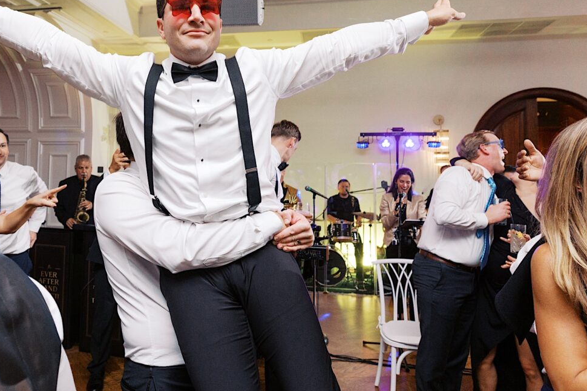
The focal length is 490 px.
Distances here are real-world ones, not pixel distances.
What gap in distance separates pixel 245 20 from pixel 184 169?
2.86 m

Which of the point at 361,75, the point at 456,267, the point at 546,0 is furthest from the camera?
the point at 361,75

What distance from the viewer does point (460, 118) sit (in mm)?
8055

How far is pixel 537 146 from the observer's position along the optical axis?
8.49 metres

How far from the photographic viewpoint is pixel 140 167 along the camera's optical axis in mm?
1506

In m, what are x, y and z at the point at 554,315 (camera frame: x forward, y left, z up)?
(1.29, -0.62, -0.28)

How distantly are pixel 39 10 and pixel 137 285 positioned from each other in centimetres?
485

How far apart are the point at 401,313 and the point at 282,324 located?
419cm

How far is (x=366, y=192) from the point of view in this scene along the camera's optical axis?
27.3ft

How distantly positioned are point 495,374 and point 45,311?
3.09m

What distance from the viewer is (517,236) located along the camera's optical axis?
294 cm

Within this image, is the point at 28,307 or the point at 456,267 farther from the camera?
the point at 456,267

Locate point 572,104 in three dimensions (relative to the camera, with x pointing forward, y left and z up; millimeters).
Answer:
(7912, -4232, 1431)

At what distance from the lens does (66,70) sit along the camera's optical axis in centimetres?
147

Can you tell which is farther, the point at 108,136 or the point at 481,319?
the point at 108,136

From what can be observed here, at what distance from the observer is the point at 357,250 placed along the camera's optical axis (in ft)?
23.1

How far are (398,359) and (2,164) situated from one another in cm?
327

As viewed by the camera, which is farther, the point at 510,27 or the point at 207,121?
the point at 510,27

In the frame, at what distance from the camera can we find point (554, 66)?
789cm

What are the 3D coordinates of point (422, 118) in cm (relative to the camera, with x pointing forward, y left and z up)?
(814, -206, 127)

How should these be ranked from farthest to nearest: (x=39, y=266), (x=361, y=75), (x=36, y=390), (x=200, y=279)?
(x=361, y=75) > (x=39, y=266) > (x=200, y=279) > (x=36, y=390)

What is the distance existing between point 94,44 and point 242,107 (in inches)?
236

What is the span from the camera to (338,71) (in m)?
1.59
